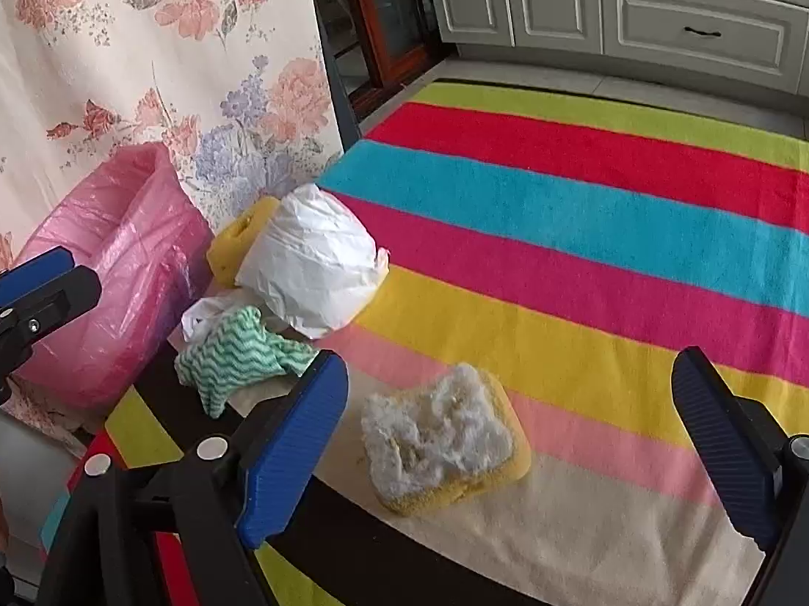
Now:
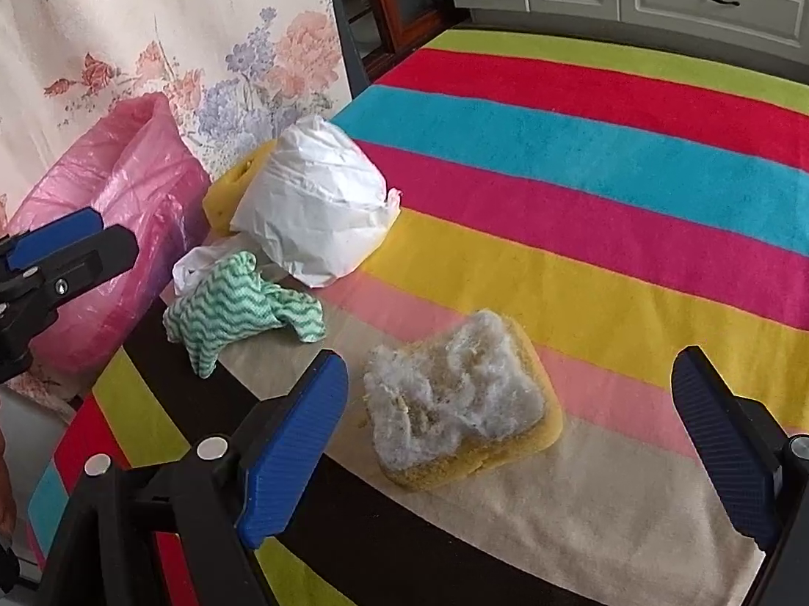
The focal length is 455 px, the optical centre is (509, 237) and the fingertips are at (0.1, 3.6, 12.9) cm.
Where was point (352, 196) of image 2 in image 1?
[346, 259]
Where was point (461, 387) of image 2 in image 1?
[443, 429]
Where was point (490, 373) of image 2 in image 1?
[467, 417]
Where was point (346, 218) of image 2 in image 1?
[341, 280]
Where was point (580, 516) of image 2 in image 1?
[547, 538]
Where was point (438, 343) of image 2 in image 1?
[424, 392]
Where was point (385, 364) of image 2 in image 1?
[379, 410]
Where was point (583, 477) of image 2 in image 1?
[551, 505]
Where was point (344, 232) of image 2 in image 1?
[339, 292]
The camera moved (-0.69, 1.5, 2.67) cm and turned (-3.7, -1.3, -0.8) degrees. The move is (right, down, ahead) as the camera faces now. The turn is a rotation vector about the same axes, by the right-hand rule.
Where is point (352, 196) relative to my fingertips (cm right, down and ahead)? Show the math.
Match in image 1: (346, 259)
Lens distortion: too large to triangulate
Depth by eye ≈ 20.1 cm
Right of the camera ≈ -7.3 cm
Down from the camera ≈ -1.9 cm
From the fingertips = (right, down, depth) - fingertips = (-7.3, -1.9, 20.1) - (0.1, 3.6, 12.9) = (-7.4, -5.5, 7.2) cm
Would closing now pinch that exact spot? no
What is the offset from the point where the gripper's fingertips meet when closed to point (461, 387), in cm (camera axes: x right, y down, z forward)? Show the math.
Match in image 1: (443, 429)
Lens distortion: small
With the camera's turn undone = (443, 429) rotated by (3.7, 1.3, 0.8) degrees = (453, 394)
Disparity in x = 453 - 461 = -8 px, too small to triangulate
Depth by eye ≈ 14.2 cm
Right of the camera ≈ -1.6 cm
Down from the camera ≈ 4.9 cm
From the fingertips = (right, down, depth) - fingertips = (-1.6, 4.9, 14.2) - (0.1, 3.6, 12.9) = (-1.7, 1.3, 1.3) cm
Would closing now pinch that exact spot? maybe
